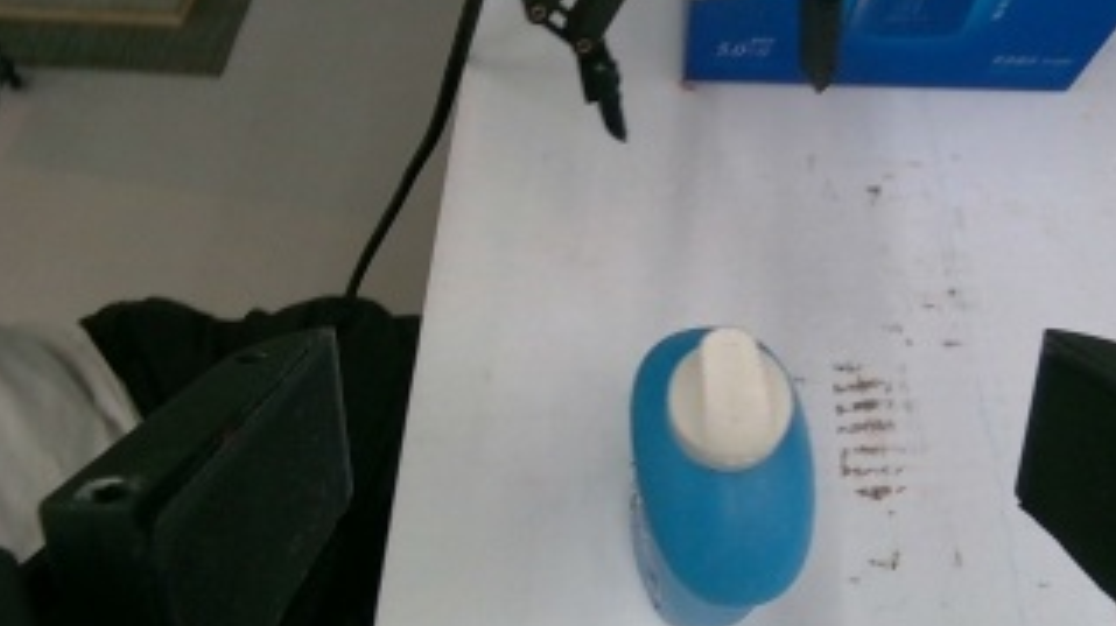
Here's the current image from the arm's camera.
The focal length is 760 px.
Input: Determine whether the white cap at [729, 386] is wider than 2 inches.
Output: no
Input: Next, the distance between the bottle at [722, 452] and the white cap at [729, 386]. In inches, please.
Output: 0.7 inches
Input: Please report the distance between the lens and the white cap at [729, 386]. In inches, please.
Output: 7.6 inches
